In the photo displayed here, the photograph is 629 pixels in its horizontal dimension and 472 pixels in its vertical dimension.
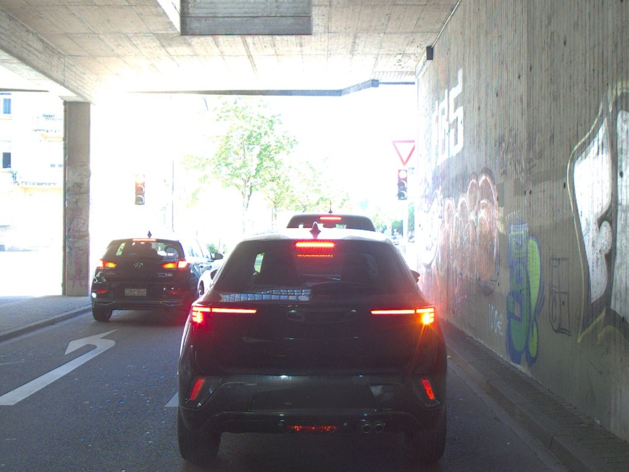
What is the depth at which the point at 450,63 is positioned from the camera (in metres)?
11.9

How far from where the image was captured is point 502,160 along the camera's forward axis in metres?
8.45

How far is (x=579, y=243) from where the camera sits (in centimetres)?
598

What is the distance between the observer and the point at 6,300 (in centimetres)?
1580

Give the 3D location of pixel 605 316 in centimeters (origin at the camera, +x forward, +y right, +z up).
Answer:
(541, 225, -59)

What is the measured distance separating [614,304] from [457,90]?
6523mm

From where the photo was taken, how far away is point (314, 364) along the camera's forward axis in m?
4.24

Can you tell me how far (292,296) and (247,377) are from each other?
54 centimetres

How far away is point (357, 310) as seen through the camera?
167 inches

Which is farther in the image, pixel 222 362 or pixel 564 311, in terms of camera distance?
pixel 564 311

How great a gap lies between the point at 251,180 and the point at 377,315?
2141 inches

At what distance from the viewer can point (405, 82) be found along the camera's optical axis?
16.7m

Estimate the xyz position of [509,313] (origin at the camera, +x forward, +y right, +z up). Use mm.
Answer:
(8208, 2271, -865)

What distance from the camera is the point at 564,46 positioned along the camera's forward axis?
6335mm

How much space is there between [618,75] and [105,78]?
12841mm

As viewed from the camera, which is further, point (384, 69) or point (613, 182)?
point (384, 69)

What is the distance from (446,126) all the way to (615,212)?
277 inches

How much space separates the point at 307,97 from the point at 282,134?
39945 millimetres

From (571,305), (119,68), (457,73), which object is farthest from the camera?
(119,68)

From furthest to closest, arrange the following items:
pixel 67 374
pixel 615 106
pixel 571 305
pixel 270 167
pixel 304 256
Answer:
pixel 270 167
pixel 67 374
pixel 571 305
pixel 615 106
pixel 304 256

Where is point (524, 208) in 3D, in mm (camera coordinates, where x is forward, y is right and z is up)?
(7581, 2268, 285)

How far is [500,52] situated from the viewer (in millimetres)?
8624

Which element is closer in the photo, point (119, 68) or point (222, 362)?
point (222, 362)
